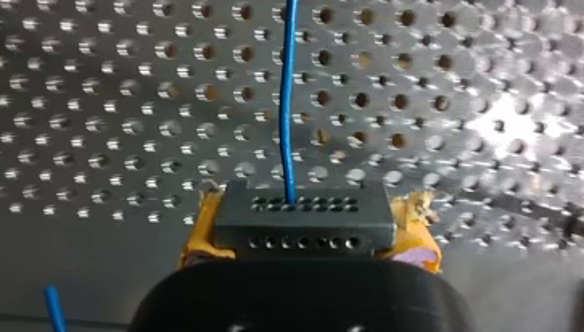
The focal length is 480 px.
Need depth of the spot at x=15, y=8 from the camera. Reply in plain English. Close to 254 millimeters.
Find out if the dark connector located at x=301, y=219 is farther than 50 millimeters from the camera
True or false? true
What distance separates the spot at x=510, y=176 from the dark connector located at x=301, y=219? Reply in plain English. 176 millimeters or so.
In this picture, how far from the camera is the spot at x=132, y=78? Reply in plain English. The spot at x=132, y=78 sits about 257 millimeters away.
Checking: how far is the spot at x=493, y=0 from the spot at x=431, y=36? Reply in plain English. It comes to 32 millimeters.
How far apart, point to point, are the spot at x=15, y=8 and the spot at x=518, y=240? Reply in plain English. They're about 290 millimeters apart.
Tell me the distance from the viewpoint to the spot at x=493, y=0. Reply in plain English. Looks like 234 millimeters.
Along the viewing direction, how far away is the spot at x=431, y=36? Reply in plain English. 239 millimeters.
